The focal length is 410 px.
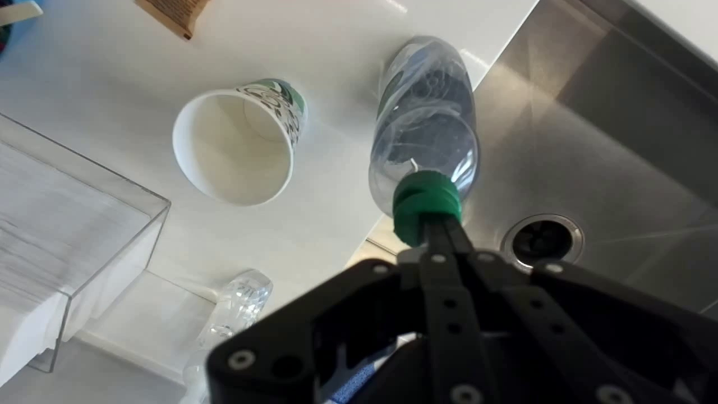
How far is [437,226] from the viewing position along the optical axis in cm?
15.4

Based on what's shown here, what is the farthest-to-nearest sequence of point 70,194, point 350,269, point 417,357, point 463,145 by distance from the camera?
point 70,194 > point 463,145 > point 350,269 > point 417,357

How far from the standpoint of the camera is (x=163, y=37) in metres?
0.371

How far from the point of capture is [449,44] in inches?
13.61

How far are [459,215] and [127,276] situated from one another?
41.8 centimetres

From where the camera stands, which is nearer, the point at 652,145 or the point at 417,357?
the point at 417,357

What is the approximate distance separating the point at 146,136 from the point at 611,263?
68.2 centimetres

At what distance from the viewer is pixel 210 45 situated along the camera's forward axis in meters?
0.370

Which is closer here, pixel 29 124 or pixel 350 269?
pixel 350 269

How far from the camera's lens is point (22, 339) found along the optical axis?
1.028ft

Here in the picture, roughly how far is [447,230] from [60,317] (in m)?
0.347

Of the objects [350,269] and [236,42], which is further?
[236,42]

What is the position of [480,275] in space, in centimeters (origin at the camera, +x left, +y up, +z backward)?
(-3.4, -2.1, -11.9)

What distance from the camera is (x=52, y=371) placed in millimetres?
376

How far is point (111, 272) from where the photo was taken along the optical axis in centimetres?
39.2

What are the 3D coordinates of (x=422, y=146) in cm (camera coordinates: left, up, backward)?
(-3.1, 2.9, -20.9)

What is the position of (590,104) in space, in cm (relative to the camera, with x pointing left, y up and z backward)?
(-29.3, 12.7, -52.8)

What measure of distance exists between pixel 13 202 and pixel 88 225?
0.213 feet

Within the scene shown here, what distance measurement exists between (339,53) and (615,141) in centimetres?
40.6

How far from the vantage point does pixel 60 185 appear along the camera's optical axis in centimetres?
42.7

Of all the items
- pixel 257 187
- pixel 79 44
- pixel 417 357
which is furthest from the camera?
pixel 79 44

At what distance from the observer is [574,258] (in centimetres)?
65.8

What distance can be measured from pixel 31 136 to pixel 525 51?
0.564 meters
